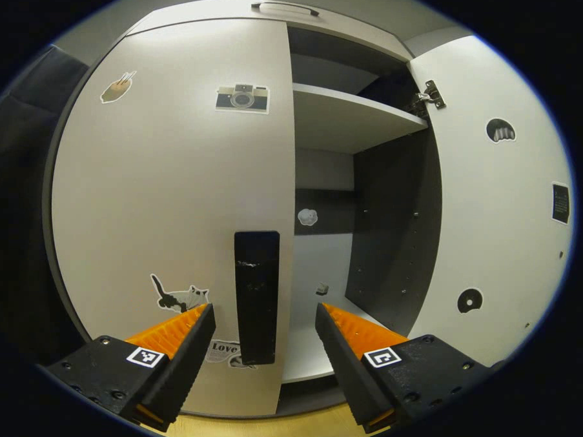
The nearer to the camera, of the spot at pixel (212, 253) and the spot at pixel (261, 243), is the spot at pixel (261, 243).
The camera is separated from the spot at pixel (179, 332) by 9.1 cm.
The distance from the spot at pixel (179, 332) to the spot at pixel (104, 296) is 11.8 cm.
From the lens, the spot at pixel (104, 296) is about 12.4 cm away.
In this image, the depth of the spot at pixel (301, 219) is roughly 49.5 cm.
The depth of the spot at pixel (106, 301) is 12.4 cm.
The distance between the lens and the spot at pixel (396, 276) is 35.1 cm.
